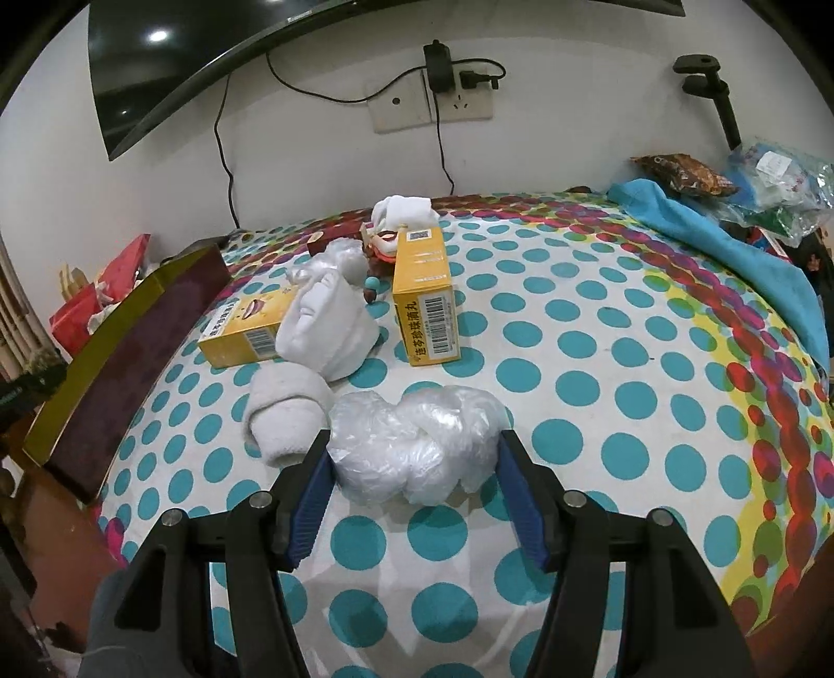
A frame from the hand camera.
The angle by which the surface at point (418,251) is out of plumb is 89 deg.
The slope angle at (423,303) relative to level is 87 deg.
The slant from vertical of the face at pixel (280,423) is 84 deg.
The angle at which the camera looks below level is 39 deg.
